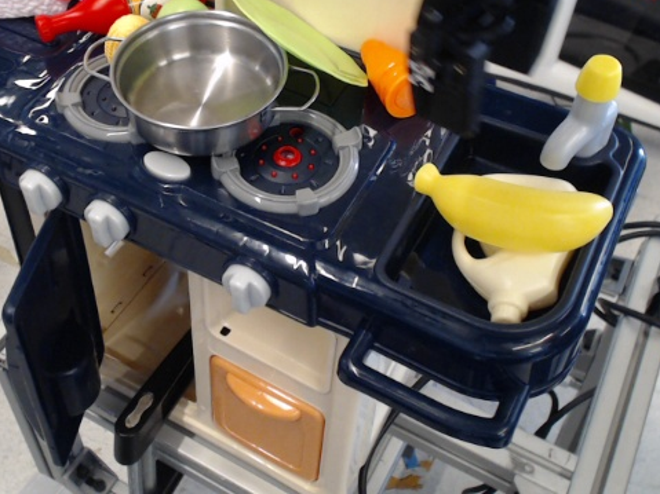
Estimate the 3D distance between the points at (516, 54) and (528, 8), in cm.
2.5
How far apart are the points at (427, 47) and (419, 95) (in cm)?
4.2
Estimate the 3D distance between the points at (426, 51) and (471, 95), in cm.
3.1
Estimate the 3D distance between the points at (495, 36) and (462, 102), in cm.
7.1
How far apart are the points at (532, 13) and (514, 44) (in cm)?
2.0
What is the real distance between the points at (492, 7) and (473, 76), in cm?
3.3
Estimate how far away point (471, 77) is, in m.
0.316
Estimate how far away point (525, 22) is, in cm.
36.6
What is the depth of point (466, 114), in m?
0.334
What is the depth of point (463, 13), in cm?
30.0
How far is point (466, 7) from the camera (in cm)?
30.0
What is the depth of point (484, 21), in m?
0.329
